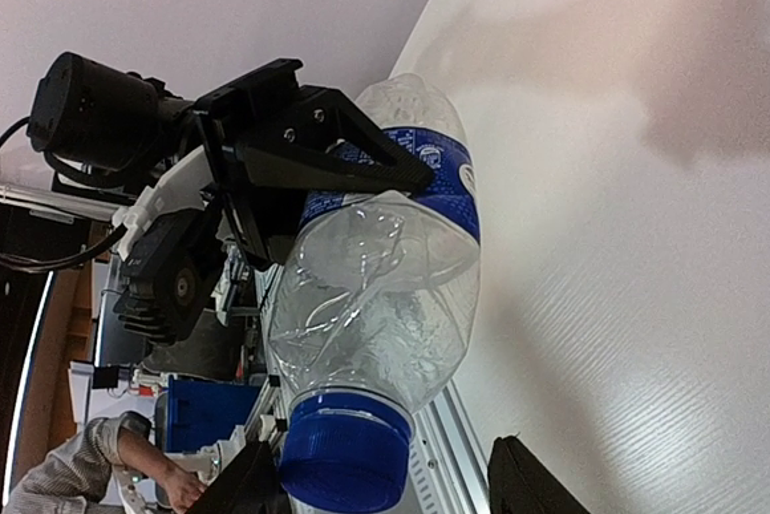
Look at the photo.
The blue label at (449,195), left or right of the fingertips, and how much?
A: 3 centimetres left
B: 3 centimetres right

B

What depth would a depth sensor at the camera report for the bottle at (376,299)?
A: 9 centimetres
B: 4 centimetres
C: 13 centimetres
D: 6 centimetres

C

In 3D, how far are the fingertips from the blue cap at (345,450) (centimeters)? A rough figure will do.

1 centimetre

